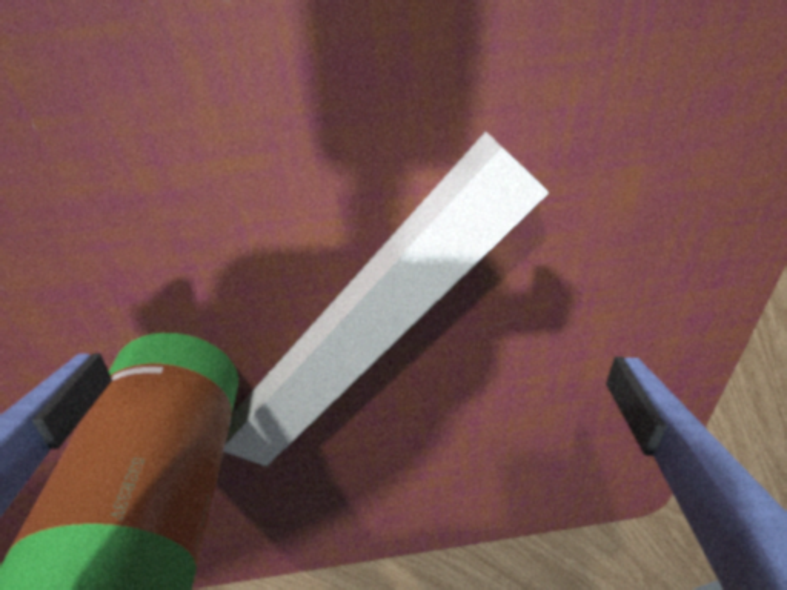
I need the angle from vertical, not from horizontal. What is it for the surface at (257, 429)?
90°.
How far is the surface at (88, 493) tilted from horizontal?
90°.
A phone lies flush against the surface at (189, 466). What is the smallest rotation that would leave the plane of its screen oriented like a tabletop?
90°.
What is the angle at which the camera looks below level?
54°.
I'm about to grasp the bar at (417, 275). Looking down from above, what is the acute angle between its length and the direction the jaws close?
49°.
